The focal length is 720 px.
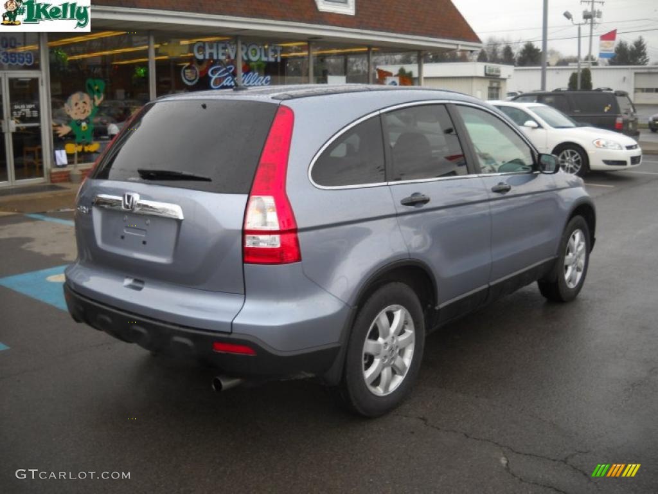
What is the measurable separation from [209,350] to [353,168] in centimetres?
126

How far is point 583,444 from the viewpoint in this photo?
3857 millimetres

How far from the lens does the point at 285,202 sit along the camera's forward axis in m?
3.55

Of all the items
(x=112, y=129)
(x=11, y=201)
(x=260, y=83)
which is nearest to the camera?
(x=11, y=201)

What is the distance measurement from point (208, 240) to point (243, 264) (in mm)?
221

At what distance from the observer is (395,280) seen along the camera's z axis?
164 inches

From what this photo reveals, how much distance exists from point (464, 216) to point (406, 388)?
1169 millimetres

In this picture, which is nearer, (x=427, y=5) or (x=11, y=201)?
(x=11, y=201)

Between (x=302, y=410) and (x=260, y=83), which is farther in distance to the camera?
(x=260, y=83)

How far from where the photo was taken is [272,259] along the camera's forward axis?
3506 mm

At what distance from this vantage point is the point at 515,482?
11.4ft

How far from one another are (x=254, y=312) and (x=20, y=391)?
197 centimetres

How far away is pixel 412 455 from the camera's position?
374 centimetres

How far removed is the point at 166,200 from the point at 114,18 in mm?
10560

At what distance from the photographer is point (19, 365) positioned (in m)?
5.00

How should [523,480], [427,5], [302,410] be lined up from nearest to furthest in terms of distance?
[523,480]
[302,410]
[427,5]

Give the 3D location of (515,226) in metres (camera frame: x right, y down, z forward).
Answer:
(1.35, -0.15, 5.25)

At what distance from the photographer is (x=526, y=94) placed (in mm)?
20125

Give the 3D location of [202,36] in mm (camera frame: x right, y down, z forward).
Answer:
(-2842, -4713, 16219)

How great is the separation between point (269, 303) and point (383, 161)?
1192mm

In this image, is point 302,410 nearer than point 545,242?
Yes

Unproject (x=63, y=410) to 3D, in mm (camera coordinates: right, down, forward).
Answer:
(-1571, 963, 4281)

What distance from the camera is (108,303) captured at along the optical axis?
3990 mm
